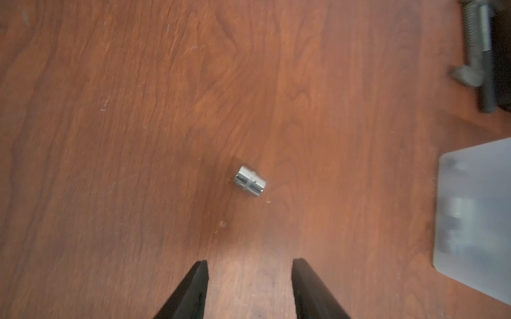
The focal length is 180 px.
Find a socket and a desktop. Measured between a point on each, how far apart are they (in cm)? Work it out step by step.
Socket: at (250, 181), depth ≈ 14.5 cm
Desktop: at (110, 138), depth ≈ 14.0 cm
Gap across the image ≈ 11.4 cm
Depth gap = 14.5 − 14.0 = 0.5 cm
Straight-line distance = √(gap across the image² + depth gap²) = √(11.4² + 0.5²) = 11.4 cm
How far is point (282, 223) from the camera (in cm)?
16.6
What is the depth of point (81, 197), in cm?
13.2
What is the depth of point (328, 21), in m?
0.202
